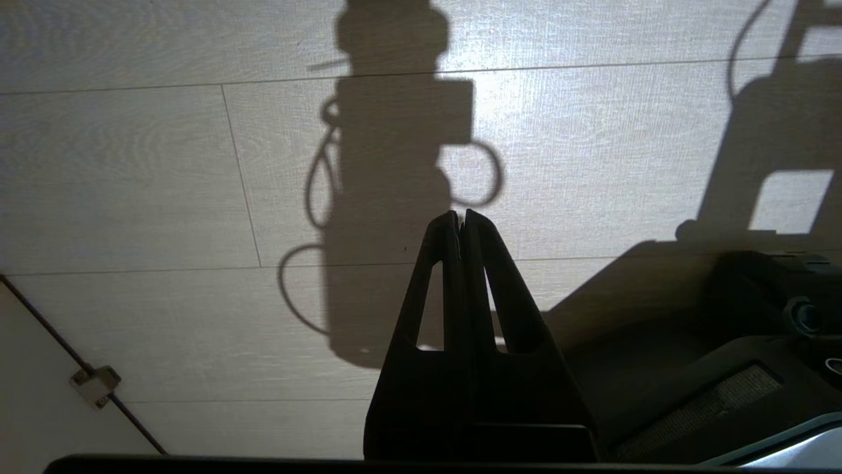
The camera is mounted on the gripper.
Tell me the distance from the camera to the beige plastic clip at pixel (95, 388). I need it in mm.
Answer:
about 532 mm
